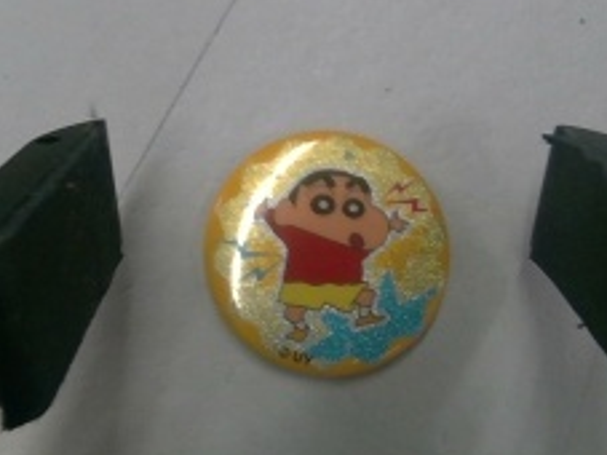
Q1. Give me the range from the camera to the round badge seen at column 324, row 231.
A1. The camera is 10.3cm from the round badge seen at column 324, row 231.

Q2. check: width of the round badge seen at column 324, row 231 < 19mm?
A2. No.

